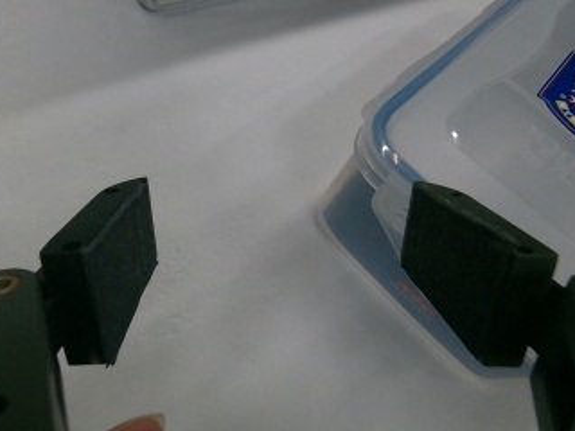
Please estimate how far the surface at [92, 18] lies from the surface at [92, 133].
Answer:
About 78 millimeters
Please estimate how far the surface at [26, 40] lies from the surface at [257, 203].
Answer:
About 148 millimeters
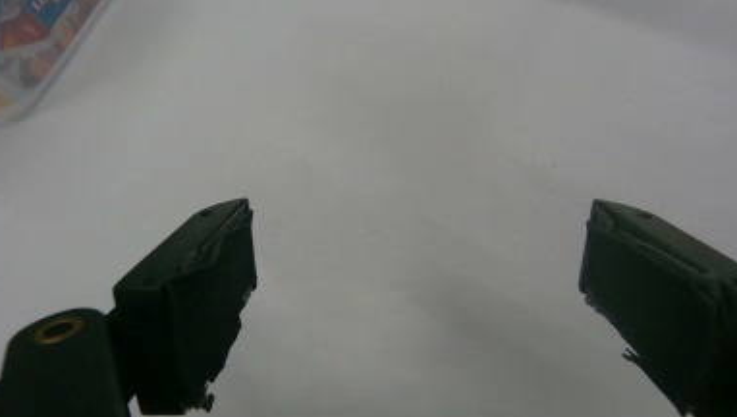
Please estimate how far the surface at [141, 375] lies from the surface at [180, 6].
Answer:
About 189 millimeters
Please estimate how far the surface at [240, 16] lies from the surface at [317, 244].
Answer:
About 118 millimeters
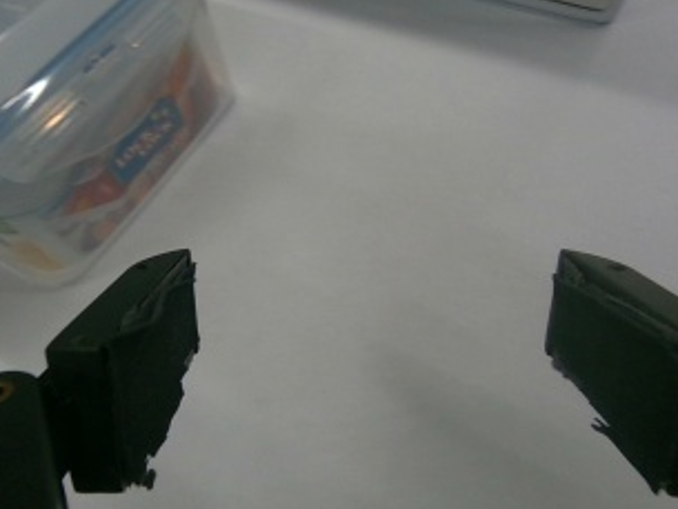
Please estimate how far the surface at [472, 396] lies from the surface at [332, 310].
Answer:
About 50 millimeters
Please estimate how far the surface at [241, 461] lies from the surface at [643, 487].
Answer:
About 110 millimeters
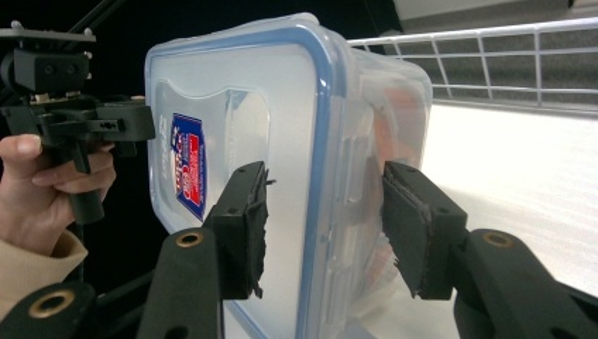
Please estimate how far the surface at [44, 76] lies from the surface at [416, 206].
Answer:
About 275 millimeters
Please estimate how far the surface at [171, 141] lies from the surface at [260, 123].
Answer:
About 128 millimeters
